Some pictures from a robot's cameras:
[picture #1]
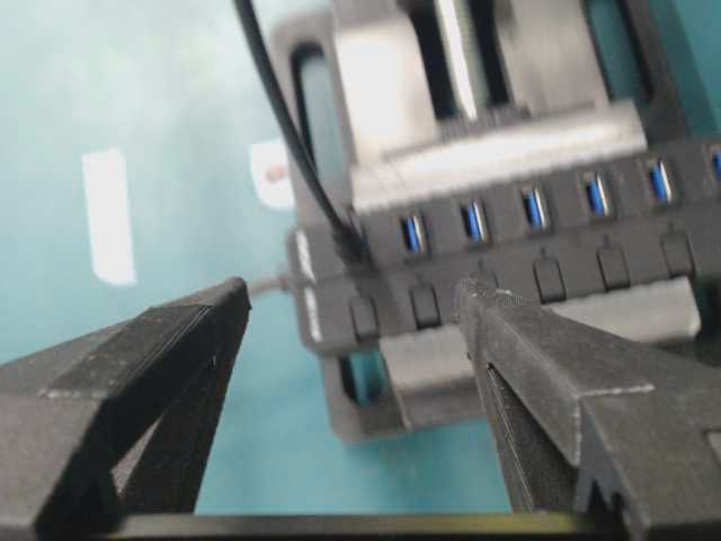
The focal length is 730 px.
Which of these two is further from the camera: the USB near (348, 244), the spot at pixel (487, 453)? the spot at pixel (487, 453)
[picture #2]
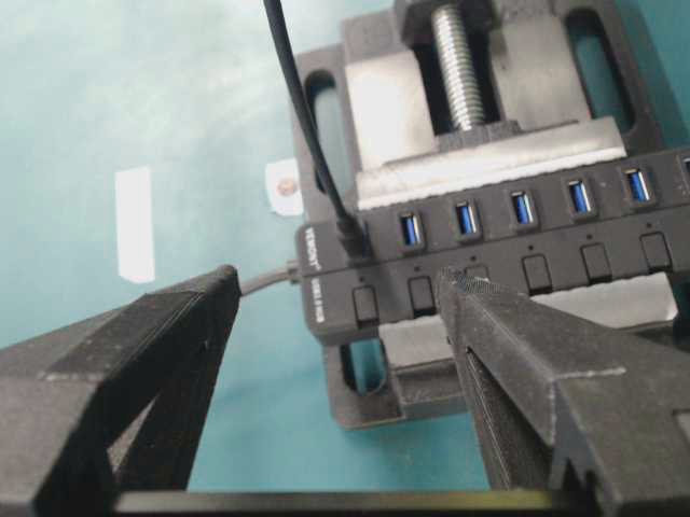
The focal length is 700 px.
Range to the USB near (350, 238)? 0.248 metres
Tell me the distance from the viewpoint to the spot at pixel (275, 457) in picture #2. 0.303 metres
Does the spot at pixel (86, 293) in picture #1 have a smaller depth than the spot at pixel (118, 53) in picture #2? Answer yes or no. yes
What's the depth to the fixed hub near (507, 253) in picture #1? 0.245 metres
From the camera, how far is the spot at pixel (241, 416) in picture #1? 0.305 metres
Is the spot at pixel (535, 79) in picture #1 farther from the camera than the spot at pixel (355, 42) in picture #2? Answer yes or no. no
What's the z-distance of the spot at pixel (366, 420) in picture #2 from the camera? 0.292 metres
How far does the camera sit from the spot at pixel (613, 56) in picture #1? 0.315 metres
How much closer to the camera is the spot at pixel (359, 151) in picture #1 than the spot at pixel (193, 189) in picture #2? 0.062 metres
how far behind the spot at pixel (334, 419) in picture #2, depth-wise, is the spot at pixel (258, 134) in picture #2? 0.060 metres
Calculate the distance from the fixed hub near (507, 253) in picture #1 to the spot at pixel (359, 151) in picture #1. 0.078 metres
